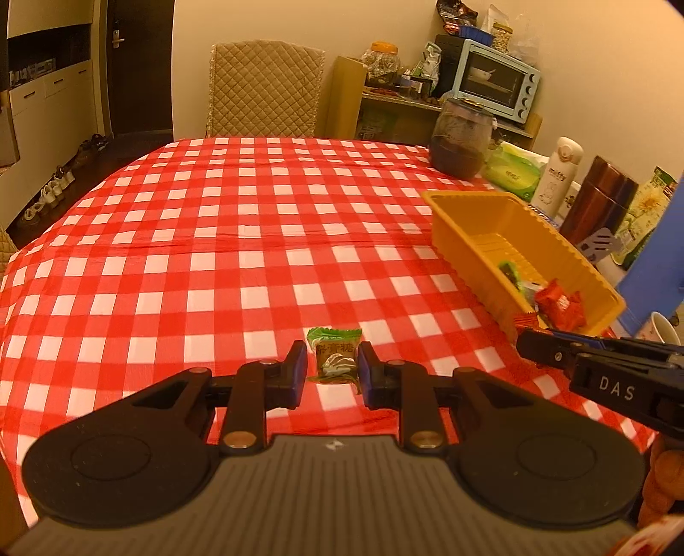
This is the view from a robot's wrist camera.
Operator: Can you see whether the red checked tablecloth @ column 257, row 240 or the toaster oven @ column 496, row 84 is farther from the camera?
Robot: The toaster oven.
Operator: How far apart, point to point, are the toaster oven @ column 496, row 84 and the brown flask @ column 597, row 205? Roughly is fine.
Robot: approx 100 centimeters
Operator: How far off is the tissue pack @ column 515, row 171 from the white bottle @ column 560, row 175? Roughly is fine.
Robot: roughly 14 centimeters
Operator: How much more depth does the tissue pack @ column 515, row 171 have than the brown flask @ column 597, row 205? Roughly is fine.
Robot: Approximately 20 centimeters.
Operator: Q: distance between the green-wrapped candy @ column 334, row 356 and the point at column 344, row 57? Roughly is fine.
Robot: Estimated: 131 centimeters.
